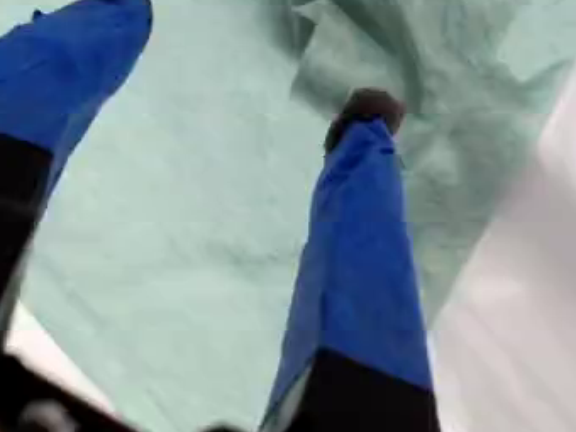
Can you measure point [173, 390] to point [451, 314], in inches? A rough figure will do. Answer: About 6 in apart.
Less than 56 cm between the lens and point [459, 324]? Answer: Yes
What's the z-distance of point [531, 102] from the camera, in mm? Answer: 244 mm, roughly.
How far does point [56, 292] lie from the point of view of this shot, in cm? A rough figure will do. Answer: Its depth is about 38 cm.
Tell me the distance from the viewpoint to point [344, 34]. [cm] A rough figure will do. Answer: Approximately 25 cm.
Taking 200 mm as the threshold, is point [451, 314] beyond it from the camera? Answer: Yes
